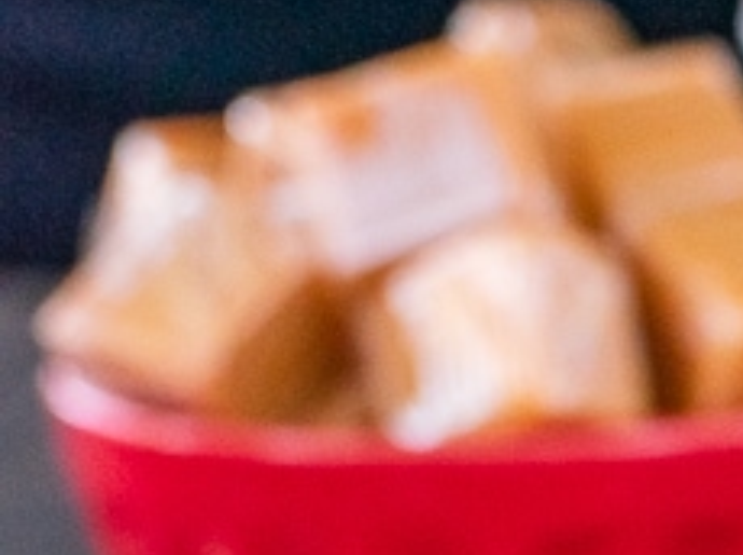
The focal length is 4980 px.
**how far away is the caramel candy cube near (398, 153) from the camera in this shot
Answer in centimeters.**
About 48.2 centimetres.

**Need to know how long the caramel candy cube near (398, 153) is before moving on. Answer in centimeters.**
About 2.9 centimetres.

